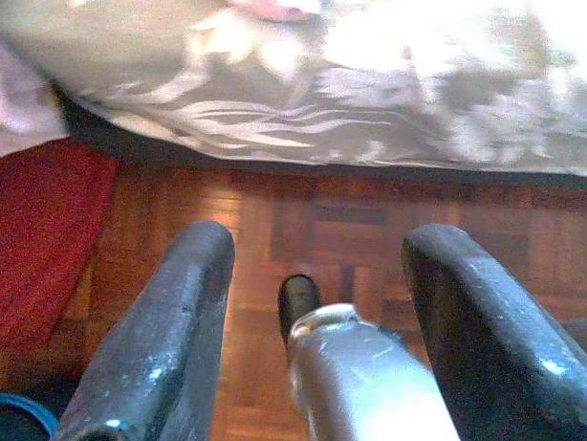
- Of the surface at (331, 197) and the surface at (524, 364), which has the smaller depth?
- the surface at (524, 364)
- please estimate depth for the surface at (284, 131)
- roughly 37.1 centimeters
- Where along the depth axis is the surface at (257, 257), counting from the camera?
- roughly 66.7 centimeters
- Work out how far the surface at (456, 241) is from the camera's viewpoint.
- roughly 8.5 centimeters
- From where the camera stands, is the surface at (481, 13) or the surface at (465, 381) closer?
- the surface at (465, 381)
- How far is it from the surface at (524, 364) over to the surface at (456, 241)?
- roughly 3.3 centimeters
